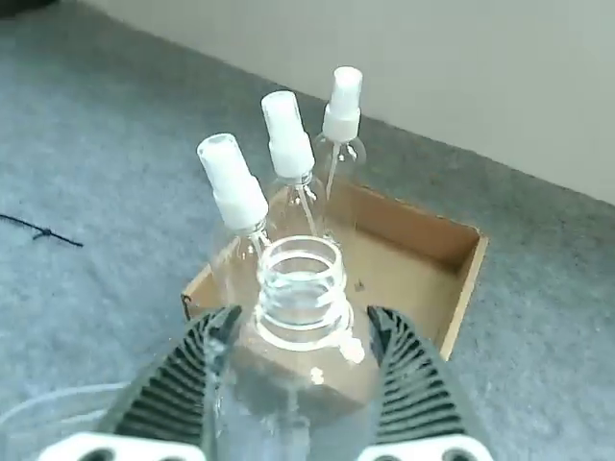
### i need the depth for the spot at pixel (380, 72)
Use centimeters. Digits only.
45.8

### Estimate, in the real 3D scene, the distance from the spot at pixel (41, 126) to the spot at pixel (515, 113). Use centimeters. Digits only.
46.0

### What's the distance to the spot at pixel (137, 245) from the camera position? Use centimeters. Digits only.
33.5

### Okay, how far behind the spot at pixel (41, 126) does the spot at pixel (156, 56) sit? Use centimeters. Digits only.
11.5

### What's the distance from my viewpoint to the spot at pixel (515, 113)? Use centimeters. Digits only.
41.5

